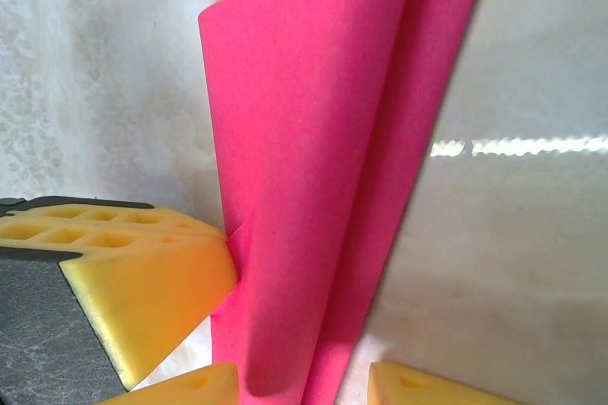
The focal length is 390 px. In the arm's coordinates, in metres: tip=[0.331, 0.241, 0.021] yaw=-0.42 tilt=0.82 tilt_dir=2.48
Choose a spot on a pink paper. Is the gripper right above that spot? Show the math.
Pink paper: at (327, 78)
Where the gripper would land: (324, 368)
Offset right in the picture ~ 0.008 m
Offset up in the picture ~ 0.066 m
Picture right, in the arm's axes = (cos(yaw), sin(yaw)) = (cos(-0.42), sin(-0.42)) = (0.913, -0.408)
Picture up, in the arm's axes = (-sin(yaw), cos(yaw)) = (0.408, 0.913)
Move = offset right * picture right + offset up * picture up = 0.008 * (0.913, -0.408) + 0.066 * (0.408, 0.913) = (0.034, 0.057) m
Target = tip + move = (0.331, 0.241) + (0.034, 0.057) = (0.365, 0.298) m
Distance to move = sqrt(0.034**2 + 0.057**2) = 0.066 m
Lined up (within 0.02 m)? 0.066 >= 0.02, so no
